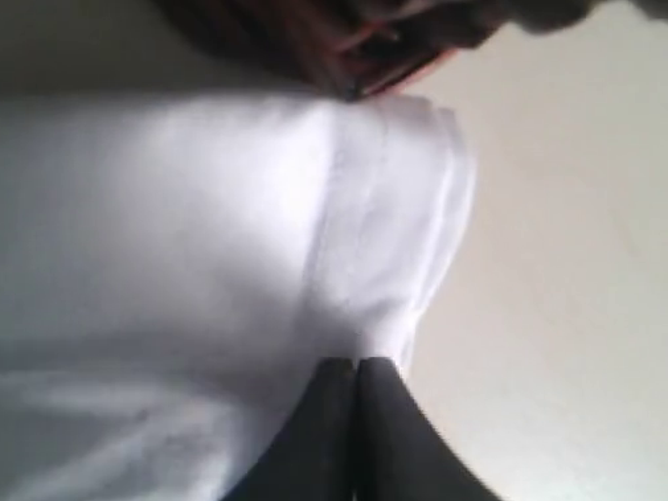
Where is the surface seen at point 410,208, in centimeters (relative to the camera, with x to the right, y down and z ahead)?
(1.6, -0.9, 13.7)

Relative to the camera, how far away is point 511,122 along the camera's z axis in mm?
137

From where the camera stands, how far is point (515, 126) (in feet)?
0.451

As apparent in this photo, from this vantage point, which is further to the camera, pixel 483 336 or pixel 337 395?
pixel 483 336

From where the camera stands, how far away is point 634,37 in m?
0.147

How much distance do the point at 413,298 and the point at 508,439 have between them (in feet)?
0.141

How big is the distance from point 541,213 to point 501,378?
0.038 m

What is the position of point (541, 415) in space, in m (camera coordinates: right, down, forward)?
(0.049, 0.039, 0.155)

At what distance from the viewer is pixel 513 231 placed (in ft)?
0.468

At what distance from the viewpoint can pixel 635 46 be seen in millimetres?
148

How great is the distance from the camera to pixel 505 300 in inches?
5.71

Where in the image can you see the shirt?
[128, 225]

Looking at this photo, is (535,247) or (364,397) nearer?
(364,397)

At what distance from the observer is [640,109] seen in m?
0.152

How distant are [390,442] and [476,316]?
0.061m

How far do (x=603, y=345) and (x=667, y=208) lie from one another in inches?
1.49

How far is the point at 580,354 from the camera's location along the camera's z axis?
15.7 centimetres

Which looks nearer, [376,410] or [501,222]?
[376,410]
